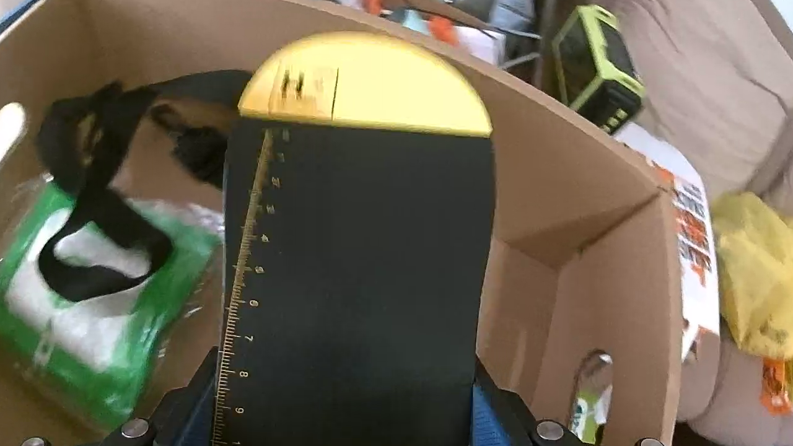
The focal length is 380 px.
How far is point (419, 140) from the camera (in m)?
0.124
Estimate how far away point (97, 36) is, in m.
0.196
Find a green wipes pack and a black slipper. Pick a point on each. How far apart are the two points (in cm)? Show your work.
Green wipes pack: at (61, 319), depth ≈ 16.9 cm
Black slipper: at (358, 307), depth ≈ 10.6 cm
Gap across the image ≈ 16.2 cm
Depth gap = 16.9 - 10.6 = 6.3 cm
Total distance = √(gap across the image² + depth gap²) = √(16.2² + 6.3²) = 17.4 cm
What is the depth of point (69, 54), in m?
0.186
